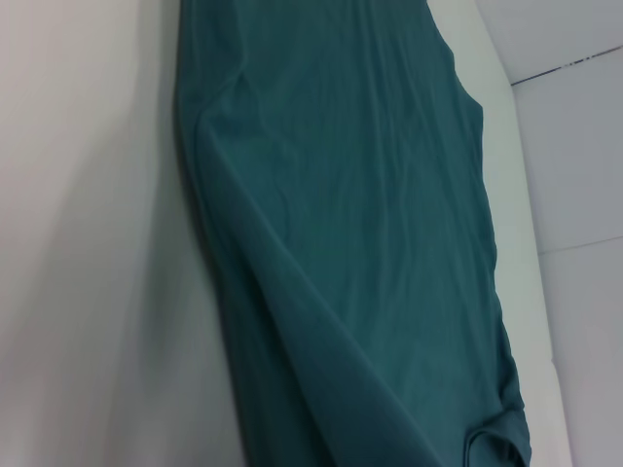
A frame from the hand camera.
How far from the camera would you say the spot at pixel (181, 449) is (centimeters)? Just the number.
20.7
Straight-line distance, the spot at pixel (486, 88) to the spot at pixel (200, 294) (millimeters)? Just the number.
804
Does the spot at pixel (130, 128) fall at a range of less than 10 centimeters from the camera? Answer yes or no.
No
